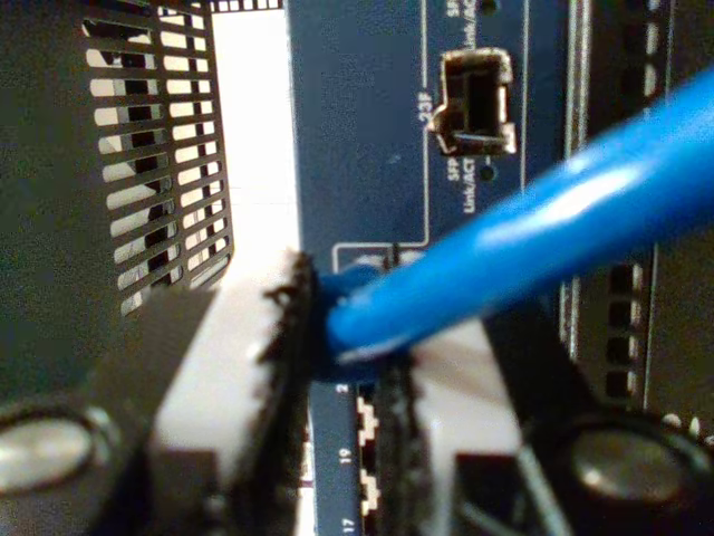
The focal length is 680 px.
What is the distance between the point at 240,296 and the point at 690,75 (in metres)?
0.068

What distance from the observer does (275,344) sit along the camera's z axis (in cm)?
7.7

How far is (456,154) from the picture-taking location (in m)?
0.108

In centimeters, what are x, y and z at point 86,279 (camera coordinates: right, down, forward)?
(-13.1, 0.7, 32.2)

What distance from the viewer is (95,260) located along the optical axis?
330mm

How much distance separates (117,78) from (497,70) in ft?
0.972

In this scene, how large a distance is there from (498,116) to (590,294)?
3.1cm

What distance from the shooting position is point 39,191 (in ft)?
0.953

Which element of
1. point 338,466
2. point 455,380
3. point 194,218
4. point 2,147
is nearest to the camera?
point 455,380

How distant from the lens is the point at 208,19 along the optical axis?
0.483 meters

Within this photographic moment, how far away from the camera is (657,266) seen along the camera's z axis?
100mm

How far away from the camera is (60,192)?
0.304m

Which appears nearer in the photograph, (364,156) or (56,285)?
(364,156)

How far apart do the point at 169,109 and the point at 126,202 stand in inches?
3.18

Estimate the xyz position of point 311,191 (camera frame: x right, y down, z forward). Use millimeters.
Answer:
(-9, -12, 114)

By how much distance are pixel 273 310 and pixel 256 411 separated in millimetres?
19

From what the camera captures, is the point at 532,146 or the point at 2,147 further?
the point at 2,147

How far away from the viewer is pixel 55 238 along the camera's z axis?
0.301 m

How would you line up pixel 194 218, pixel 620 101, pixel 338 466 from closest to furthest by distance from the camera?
pixel 620 101 < pixel 338 466 < pixel 194 218

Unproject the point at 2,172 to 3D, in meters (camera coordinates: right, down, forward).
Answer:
(-0.142, -0.036, 0.269)

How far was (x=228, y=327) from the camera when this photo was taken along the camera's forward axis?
8.1 centimetres

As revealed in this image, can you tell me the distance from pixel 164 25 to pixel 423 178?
1.174 feet

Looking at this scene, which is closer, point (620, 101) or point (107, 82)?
point (620, 101)
